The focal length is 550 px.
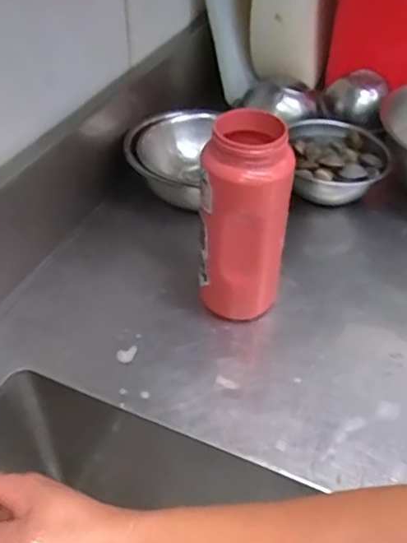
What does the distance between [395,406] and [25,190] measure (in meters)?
0.612

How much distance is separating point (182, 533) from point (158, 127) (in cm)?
63.7

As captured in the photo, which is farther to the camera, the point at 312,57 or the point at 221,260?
the point at 312,57

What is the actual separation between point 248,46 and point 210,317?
56.8 cm

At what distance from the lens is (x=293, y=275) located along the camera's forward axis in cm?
78.8

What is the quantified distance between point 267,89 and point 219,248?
17.16 inches

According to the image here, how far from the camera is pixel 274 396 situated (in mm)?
649

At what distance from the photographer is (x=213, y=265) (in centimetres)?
67.1

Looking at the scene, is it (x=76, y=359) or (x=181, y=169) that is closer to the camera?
(x=76, y=359)

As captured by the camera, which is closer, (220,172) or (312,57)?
(220,172)

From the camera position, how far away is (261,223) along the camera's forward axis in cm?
60.2

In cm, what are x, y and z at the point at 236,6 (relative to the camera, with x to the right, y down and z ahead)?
(5.8, -46.7, 98.1)

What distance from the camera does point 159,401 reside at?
62.5 cm

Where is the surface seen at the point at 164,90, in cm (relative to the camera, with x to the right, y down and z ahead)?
(-7.5, -34.4, 106.3)

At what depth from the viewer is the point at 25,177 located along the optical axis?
33.44 inches

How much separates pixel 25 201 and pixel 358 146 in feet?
1.800

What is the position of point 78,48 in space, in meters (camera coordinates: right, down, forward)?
(-0.202, -0.360, 0.908)

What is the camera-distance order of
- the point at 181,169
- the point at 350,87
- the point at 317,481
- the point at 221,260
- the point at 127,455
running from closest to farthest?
1. the point at 317,481
2. the point at 221,260
3. the point at 127,455
4. the point at 181,169
5. the point at 350,87

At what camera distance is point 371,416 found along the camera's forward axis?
63.0 centimetres

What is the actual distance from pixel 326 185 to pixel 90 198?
364 mm

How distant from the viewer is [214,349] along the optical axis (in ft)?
2.262

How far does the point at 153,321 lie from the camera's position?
0.718 meters

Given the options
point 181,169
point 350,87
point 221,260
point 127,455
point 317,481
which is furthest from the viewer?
point 350,87
